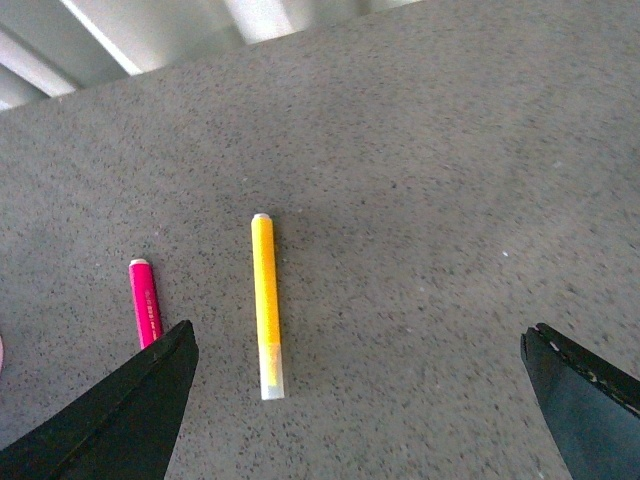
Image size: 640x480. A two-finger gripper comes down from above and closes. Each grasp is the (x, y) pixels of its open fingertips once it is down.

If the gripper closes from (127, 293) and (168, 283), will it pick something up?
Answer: Yes

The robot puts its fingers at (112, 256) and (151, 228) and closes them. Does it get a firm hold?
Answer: No

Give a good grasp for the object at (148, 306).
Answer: [[128, 307], [169, 291]]

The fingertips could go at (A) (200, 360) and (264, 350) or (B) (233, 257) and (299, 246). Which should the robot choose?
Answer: B

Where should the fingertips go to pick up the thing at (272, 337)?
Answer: [[237, 300], [300, 289]]

